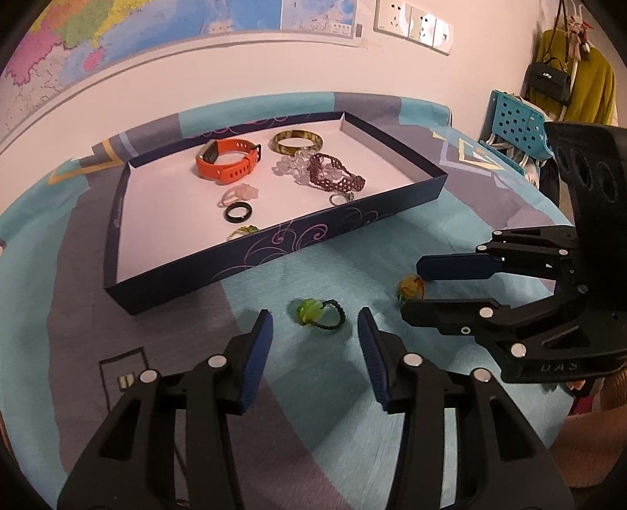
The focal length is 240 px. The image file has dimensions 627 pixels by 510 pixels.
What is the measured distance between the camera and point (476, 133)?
2.117 ft

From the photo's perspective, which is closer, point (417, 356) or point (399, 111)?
point (417, 356)

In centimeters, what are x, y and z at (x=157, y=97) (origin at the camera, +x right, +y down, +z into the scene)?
(-22.0, -21.9, 23.0)

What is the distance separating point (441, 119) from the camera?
48.8cm

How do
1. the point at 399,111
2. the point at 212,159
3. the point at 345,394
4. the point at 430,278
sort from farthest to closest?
the point at 399,111
the point at 212,159
the point at 430,278
the point at 345,394

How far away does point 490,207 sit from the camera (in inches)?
9.27

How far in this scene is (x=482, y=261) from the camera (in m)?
0.127

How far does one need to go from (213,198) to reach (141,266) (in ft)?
0.289

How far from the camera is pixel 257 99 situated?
0.997ft

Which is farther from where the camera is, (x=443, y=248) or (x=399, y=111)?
(x=399, y=111)

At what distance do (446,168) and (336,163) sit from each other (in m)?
0.171

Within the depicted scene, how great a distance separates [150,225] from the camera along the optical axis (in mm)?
171

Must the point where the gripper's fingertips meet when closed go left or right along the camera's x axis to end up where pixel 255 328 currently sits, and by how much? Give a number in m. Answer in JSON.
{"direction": "left", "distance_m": 0.026}

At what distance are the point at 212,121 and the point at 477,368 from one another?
0.379m

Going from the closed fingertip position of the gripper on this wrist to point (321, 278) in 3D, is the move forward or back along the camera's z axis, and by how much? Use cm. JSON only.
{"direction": "forward", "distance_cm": 2.5}

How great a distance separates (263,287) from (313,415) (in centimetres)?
8.2

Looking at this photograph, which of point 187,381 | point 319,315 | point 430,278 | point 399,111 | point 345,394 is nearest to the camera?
point 187,381

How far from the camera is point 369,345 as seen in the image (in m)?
0.094

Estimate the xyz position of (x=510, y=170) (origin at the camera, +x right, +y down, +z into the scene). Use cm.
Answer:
(38.1, -16.2, 33.4)

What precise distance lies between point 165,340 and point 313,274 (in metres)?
0.104

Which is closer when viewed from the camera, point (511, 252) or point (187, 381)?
point (187, 381)

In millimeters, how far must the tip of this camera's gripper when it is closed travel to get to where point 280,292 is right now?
29

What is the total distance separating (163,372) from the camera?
0.103m

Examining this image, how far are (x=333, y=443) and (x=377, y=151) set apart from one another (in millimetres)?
301

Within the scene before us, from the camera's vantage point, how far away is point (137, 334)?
114 millimetres

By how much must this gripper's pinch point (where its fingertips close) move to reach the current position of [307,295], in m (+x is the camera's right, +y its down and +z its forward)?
(-0.004, -0.009, 0.016)

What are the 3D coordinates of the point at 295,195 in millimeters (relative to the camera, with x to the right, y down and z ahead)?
(-17, -51, 208)
